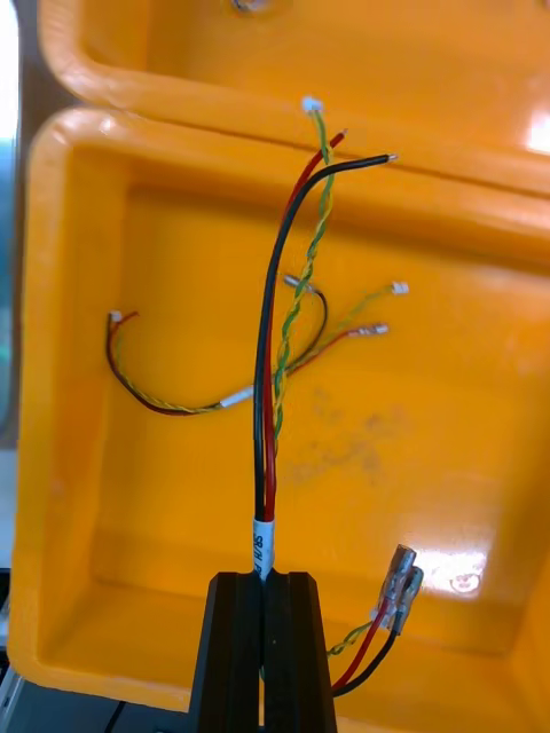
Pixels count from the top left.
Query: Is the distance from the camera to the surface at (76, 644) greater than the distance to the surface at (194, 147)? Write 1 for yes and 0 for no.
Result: 1
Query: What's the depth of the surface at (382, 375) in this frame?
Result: 269 millimetres
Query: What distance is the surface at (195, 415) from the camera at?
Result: 280 millimetres
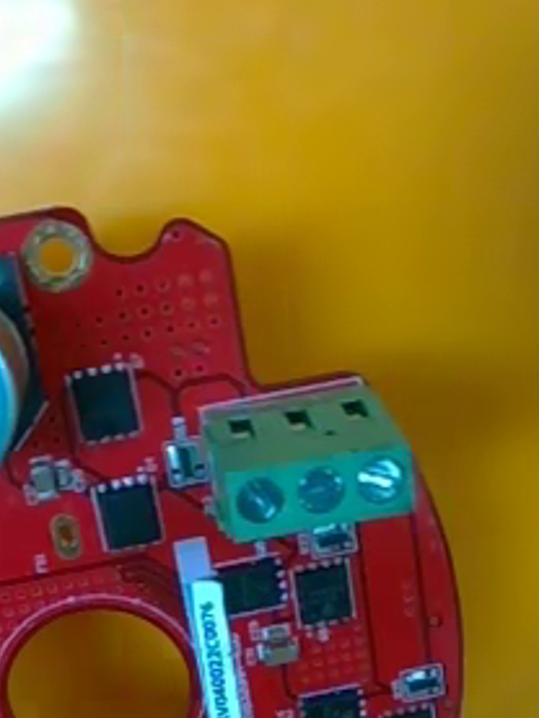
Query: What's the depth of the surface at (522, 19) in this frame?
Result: 107 millimetres
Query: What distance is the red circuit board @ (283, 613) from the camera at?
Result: 99 millimetres
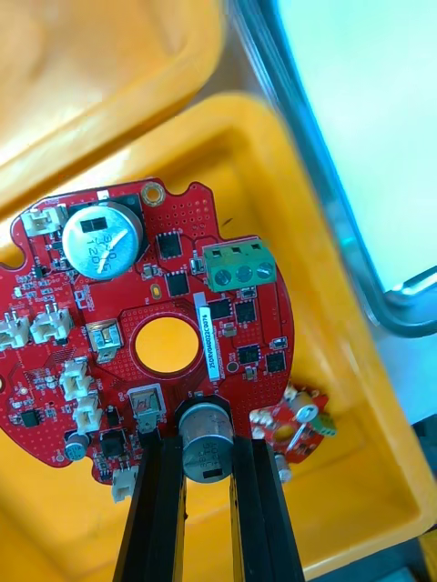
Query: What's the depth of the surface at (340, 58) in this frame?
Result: 206 millimetres
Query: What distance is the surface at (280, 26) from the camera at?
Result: 198 millimetres
